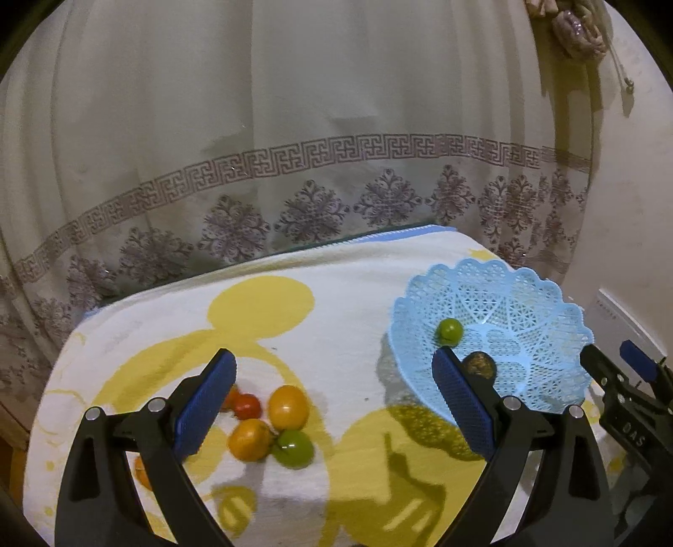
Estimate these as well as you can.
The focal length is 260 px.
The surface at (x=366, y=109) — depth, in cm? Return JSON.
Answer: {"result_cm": 38.4}
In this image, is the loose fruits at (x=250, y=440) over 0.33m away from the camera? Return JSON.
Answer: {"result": false}
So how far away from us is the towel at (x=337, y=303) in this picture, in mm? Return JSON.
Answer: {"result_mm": 331}
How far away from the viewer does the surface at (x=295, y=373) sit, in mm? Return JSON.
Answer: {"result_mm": 250}
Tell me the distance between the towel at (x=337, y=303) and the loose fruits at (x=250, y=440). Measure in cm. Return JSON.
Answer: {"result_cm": 20.3}
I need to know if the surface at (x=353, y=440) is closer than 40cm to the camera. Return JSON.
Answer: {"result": true}
